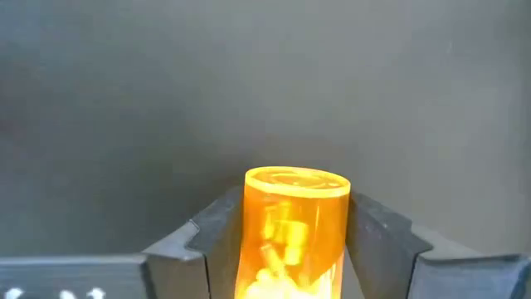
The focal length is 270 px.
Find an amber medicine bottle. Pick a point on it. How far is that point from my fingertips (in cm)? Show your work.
Where the fingertips would meet: pixel (292, 199), depth ≈ 11.0 cm
Amber medicine bottle: pixel (294, 223), depth ≈ 8.4 cm
Forward = object depth − fingertip depth = 8.4 − 11.0 = -2.6 cm
Right of the fingertips ≈ -0.2 cm
Down from the fingertips ≈ 0.3 cm
Straight-line distance = √(forward² + right² + down²) = √((-2.6)² + (-0.2)² + 0.3²) = 2.6 cm
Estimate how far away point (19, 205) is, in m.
0.102
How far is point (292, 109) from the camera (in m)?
0.134
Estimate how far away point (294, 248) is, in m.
0.085
